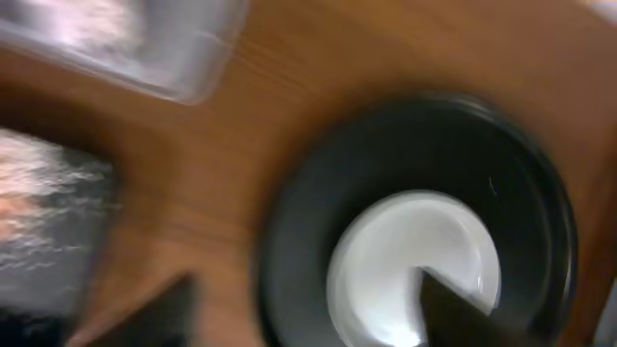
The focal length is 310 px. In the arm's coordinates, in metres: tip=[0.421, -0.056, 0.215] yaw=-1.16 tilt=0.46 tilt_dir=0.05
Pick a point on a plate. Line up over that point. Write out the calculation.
Plate: at (415, 260)
Spot straight below the gripper: (271, 200)
Error right in the picture ≈ 0.155 m
Error up in the picture ≈ -0.067 m
Picture right, in the arm's axes = (cos(yaw), sin(yaw)) = (cos(-1.16), sin(-1.16)) = (0.399, -0.917)
Picture up, in the arm's axes = (-sin(yaw), cos(yaw)) = (0.917, 0.399)
Move = error right * picture right + error up * picture up = 0.155 * (0.399, -0.917) + (-0.067) * (0.917, 0.399) = (0.000, -0.169) m
Target = tip + move = (0.421, -0.056) + (0.000, -0.169) = (0.421, -0.225) m
Length of the move = sqrt(0.000^2 + (-0.169)^2) = 0.169 m
Lined up before the move (within 0.02 m)? 0.169 >= 0.02, so no
